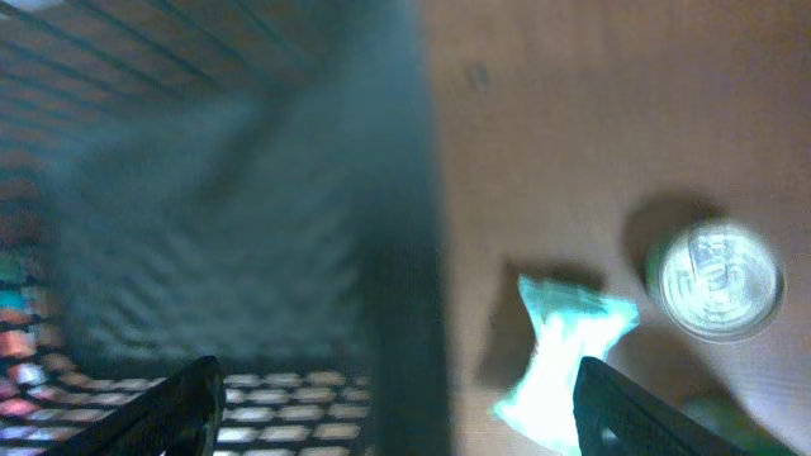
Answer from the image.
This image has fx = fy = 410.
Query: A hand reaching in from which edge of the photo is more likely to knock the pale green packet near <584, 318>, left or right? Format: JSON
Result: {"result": "right"}
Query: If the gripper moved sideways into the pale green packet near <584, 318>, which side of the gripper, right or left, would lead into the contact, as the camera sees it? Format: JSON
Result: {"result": "right"}
